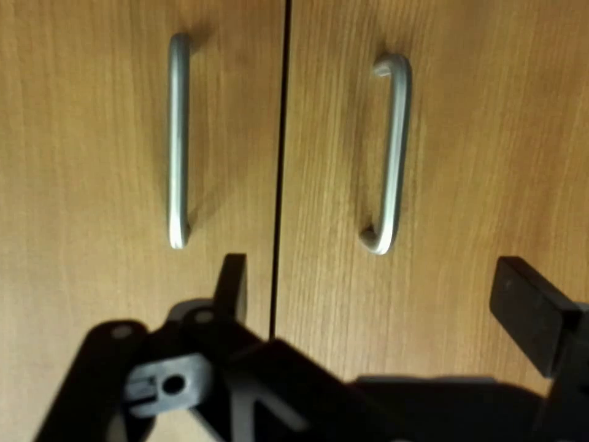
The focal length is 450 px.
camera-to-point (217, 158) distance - 9 inches
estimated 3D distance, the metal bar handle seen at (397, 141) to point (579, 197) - 5 inches
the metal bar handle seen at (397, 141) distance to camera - 9 inches
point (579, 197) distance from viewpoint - 11 inches
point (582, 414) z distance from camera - 3 inches
